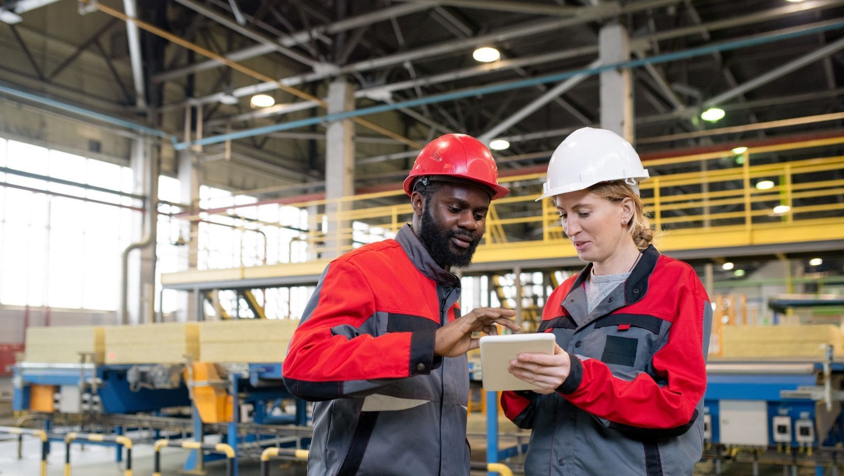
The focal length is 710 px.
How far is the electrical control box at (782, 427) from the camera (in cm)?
660.9
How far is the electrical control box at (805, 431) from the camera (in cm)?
655.5
